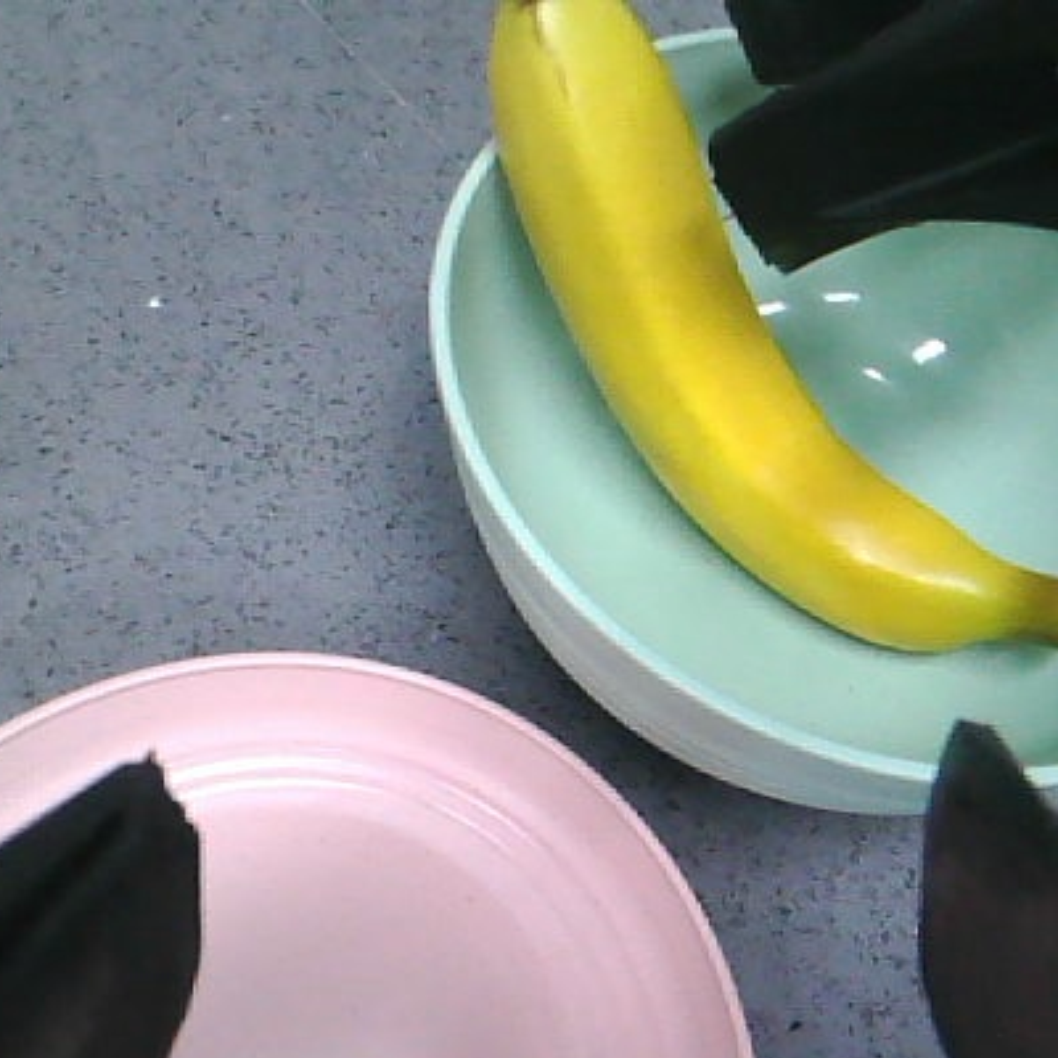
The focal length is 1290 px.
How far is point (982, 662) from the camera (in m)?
0.315
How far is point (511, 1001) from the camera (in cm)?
28.3
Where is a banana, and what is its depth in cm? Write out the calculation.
Position in the image: (599, 146)
Edges: (489, 52), (968, 641)
Size in the image = √((968 − 489)² + (641 − 52)²) = 759 px
Actual size ≈ 16.9 cm
Depth = focal length × actual size / size in the image = 1290 × 16.9 / 759 = 28.7 cm
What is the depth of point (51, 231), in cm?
37.5
